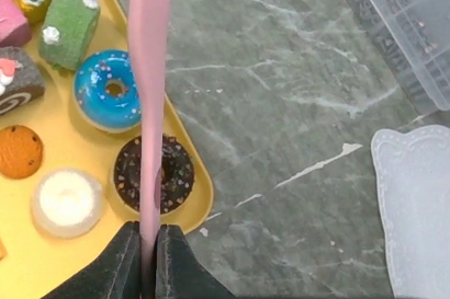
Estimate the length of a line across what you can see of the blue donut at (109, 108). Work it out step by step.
Physical size ≈ 6.4 cm
Edges: (96, 53), (114, 131)
Size in the image = √((114 − 96)² + (131 − 53)²) = 80 px
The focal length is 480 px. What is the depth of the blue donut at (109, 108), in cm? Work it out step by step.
Depth = focal length × physical size / size in the image = 480 × 6.4 / 80 = 38.4 cm
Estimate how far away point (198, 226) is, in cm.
41.3
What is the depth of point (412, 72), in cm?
45.4
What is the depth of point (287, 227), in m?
0.43
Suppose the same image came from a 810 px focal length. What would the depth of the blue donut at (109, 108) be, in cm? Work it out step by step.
Depth = focal length × physical size / size in the image = 810 × 6.4 / 80 = 64.8 cm
